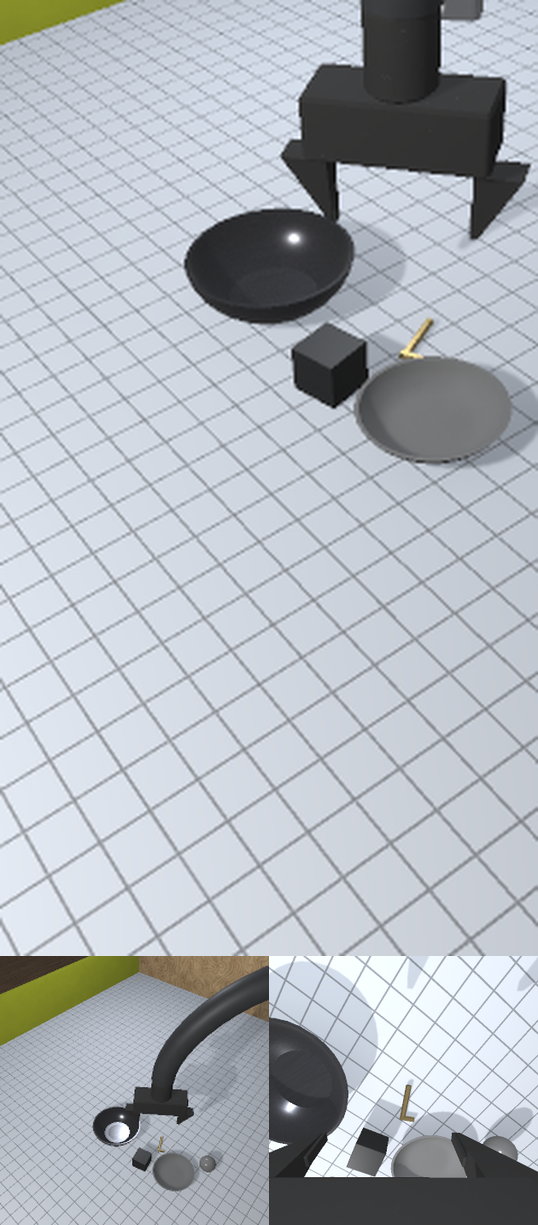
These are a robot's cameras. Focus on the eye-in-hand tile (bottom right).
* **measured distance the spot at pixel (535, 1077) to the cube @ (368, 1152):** 21.1 centimeters
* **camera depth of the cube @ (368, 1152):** 19.0 centimeters
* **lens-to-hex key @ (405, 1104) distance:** 20.5 centimeters
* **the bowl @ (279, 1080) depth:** 19.9 centimeters
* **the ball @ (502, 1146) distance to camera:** 19.1 centimeters
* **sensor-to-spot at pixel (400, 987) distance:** 17.5 centimeters
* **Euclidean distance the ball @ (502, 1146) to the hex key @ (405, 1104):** 12.0 centimeters
